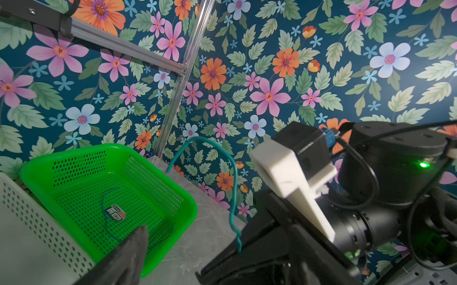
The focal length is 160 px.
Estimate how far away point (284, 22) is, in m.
0.55
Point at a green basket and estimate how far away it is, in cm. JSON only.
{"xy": [70, 178], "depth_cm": 45.5}
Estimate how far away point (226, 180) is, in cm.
73.9
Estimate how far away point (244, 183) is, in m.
0.71
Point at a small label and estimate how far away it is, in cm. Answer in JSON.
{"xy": [115, 212], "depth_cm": 45.7}
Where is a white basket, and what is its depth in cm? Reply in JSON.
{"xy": [32, 235], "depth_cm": 32.9}
